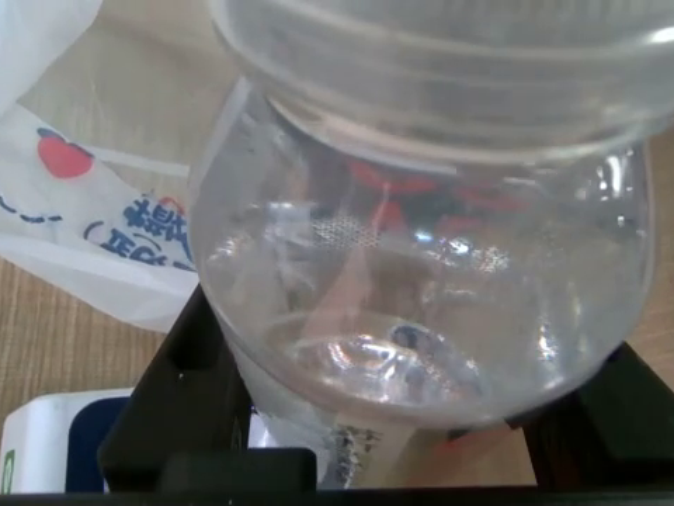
| proximity winner the spot at pixel x=141, y=234 vs the spot at pixel x=17, y=184 | The spot at pixel x=17, y=184 |
| range the spot at pixel x=122, y=305 to the spot at pixel x=104, y=26 | 22.7 cm |
| the spot at pixel x=104, y=26 z-depth | 30.9 cm |
| distance camera to the spot at pixel x=122, y=305 | 18.8 cm |
| the spot at pixel x=21, y=203 camera distance | 18.0 cm |
